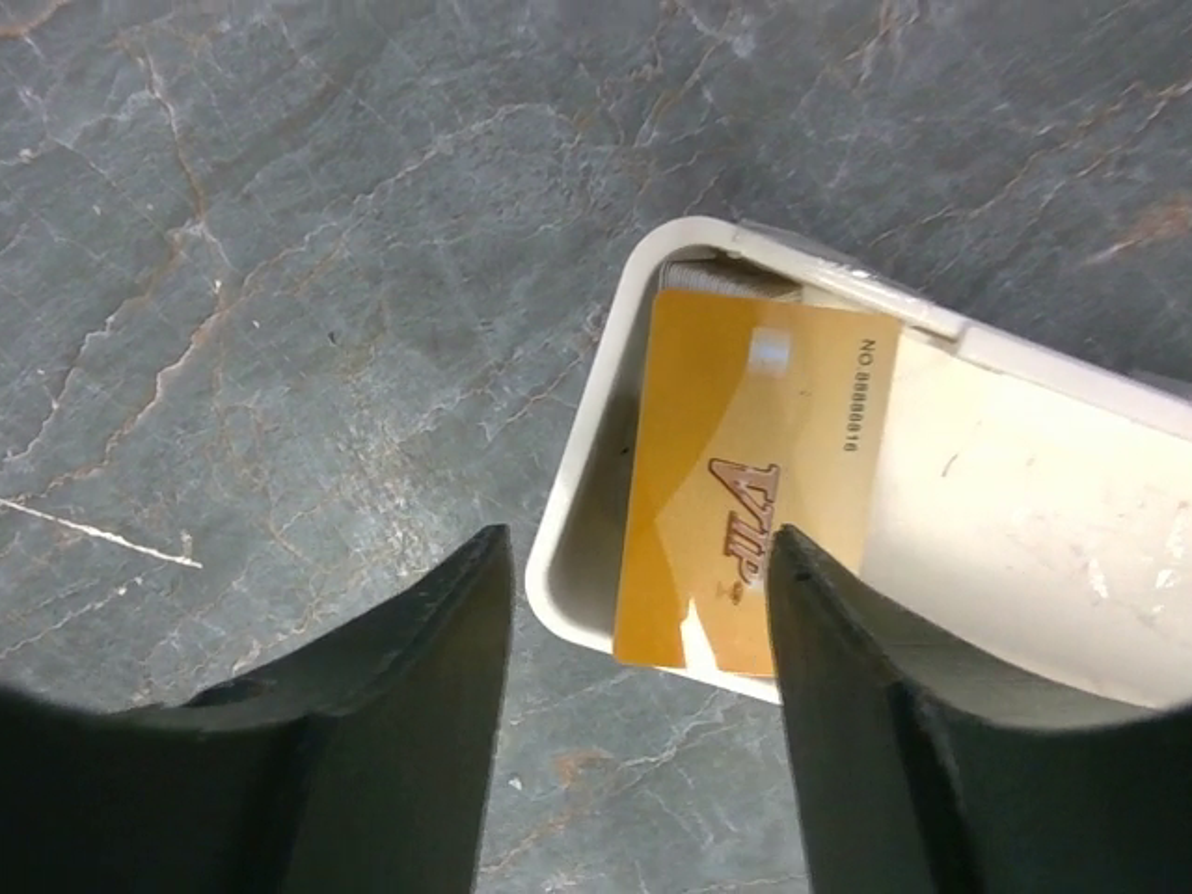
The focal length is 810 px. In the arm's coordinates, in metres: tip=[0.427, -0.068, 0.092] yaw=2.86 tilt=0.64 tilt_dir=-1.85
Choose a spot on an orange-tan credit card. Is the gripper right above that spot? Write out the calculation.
Orange-tan credit card: pixel (770, 371)
Going straight down, the gripper lands at: (640, 493)
Gap right in the image ≈ 0.028 m
Gap up in the image ≈ 0.027 m
Image right, in the arm's axes = (cos(yaw), sin(yaw)) = (cos(2.86), sin(2.86)) = (-0.961, 0.278)
Image up, in the arm's axes = (-sin(yaw), cos(yaw)) = (-0.278, -0.961)
Move = gap right * image right + gap up * image up = 0.028 * (-0.961, 0.278) + 0.027 * (-0.278, -0.961) = (-0.034, -0.018) m
Target = tip + move = (0.427, -0.068) + (-0.034, -0.018) = (0.393, -0.086) m
Length of the move = sqrt((-0.034)^2 + (-0.018)^2) = 0.038 m
Lined up (within 0.02 m)? 0.038 >= 0.02, so no
